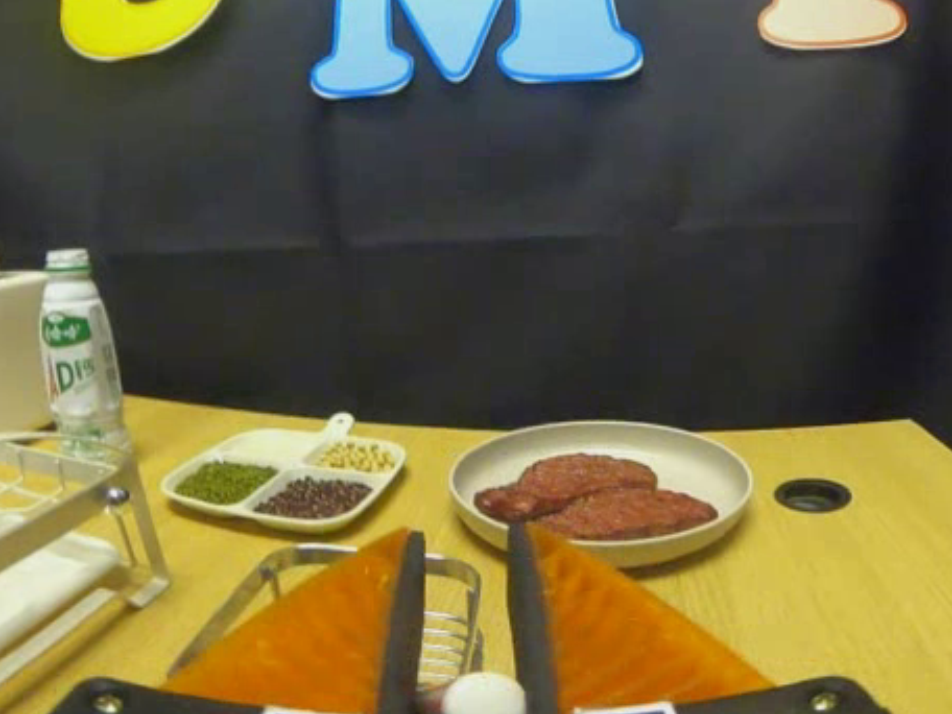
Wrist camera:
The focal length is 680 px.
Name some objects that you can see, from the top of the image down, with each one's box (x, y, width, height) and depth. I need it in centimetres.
1. white plastic bottle: [40, 248, 92, 209]; 45.5 cm
2. white divided dish: [161, 415, 246, 117]; 50.2 cm
3. white divided dish: [451, 422, 301, 146]; 46.2 cm
4. raw meat patty: [476, 453, 182, 71]; 43.2 cm
5. raw meat patty: [539, 484, 179, 57]; 38.0 cm

